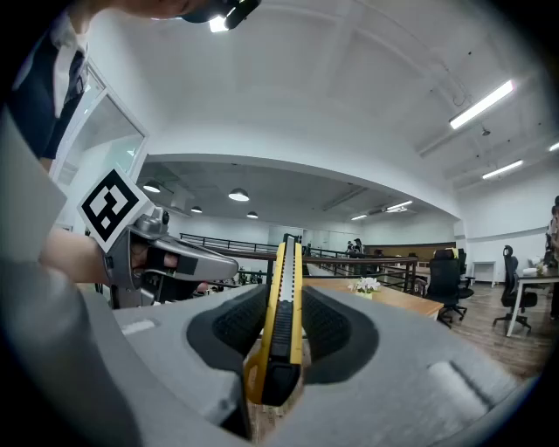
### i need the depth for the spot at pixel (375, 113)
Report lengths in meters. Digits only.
1.958

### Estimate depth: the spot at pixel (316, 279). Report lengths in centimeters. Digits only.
132.9

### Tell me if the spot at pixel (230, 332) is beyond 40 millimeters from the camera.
Yes.

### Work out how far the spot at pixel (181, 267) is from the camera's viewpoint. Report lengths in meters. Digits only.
0.112

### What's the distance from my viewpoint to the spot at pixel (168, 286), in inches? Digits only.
4.9

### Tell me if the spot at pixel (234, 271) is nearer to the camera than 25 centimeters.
Yes.

